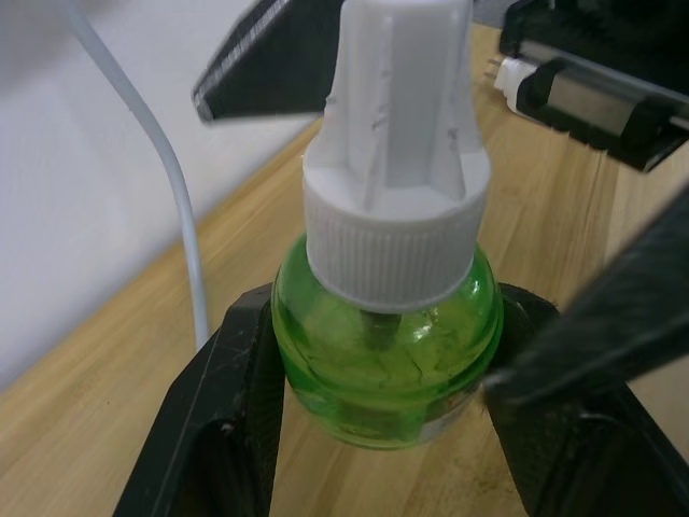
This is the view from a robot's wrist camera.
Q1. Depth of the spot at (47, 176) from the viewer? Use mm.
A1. 170 mm

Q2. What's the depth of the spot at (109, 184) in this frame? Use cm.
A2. 19.3 cm

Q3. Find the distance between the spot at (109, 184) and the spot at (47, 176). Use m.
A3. 0.026 m

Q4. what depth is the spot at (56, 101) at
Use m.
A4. 0.160 m

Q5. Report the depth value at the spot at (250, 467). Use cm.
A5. 6.1 cm

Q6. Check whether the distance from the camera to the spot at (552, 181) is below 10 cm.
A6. nope

